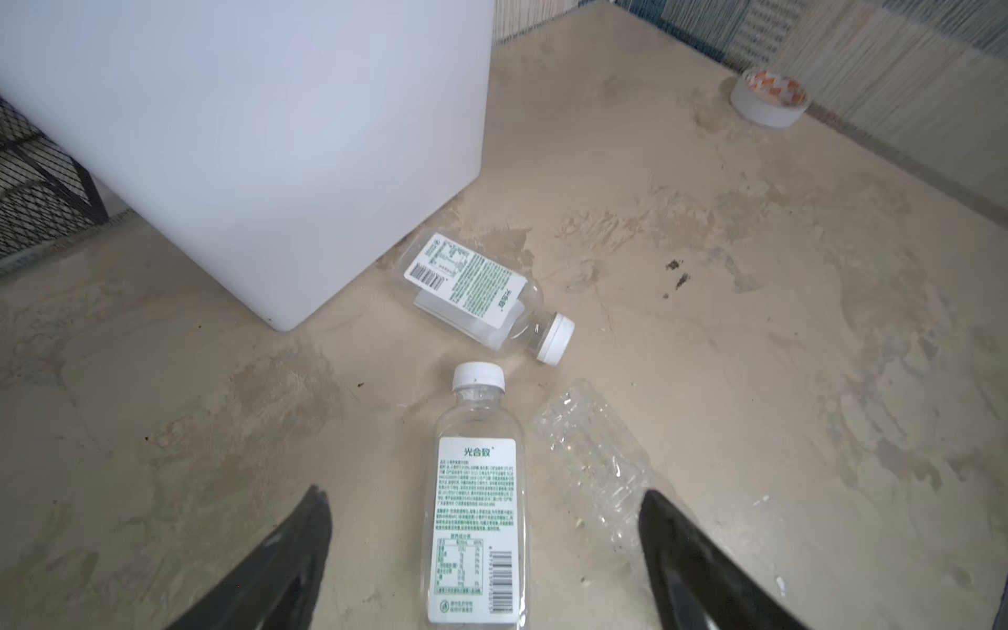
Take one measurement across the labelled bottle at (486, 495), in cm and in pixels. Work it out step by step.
Real size ≈ 6.4 cm
Opposite edges: (426, 495), (525, 496)
Apparent size = √((525 − 426)² + (496 − 495)²) = 99 px
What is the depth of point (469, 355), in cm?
31.0
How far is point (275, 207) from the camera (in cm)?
23.4
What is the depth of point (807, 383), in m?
0.313
